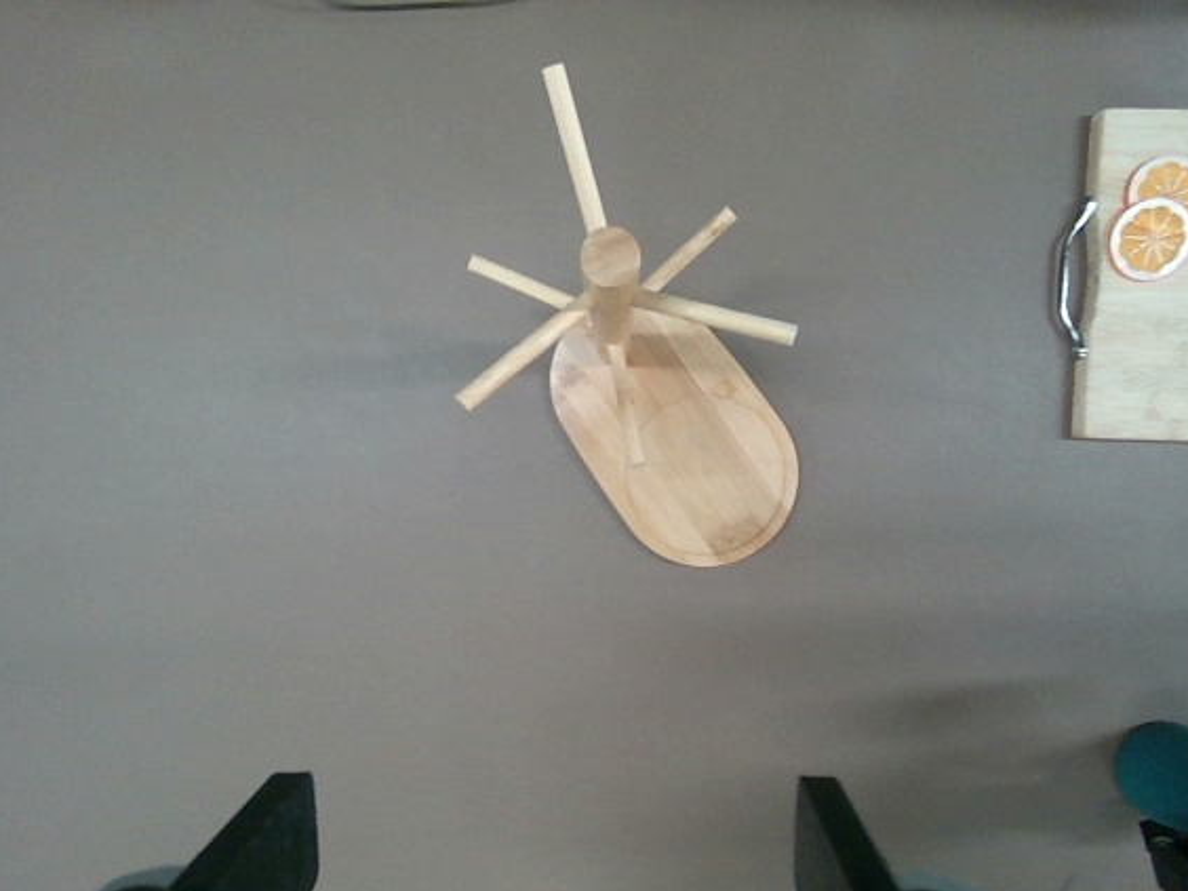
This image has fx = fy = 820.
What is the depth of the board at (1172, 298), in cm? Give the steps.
Physical span ≈ 23.9 cm
Edge pixels: (1172, 110), (1172, 441)
Apparent span = 441 - 110 = 331 px
Distance from the camera = focal length × physical span / apparent span = 820 × 23.9 / 331 = 59.2 cm
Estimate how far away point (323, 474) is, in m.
0.620
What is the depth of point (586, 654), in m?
0.630
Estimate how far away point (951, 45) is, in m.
0.597
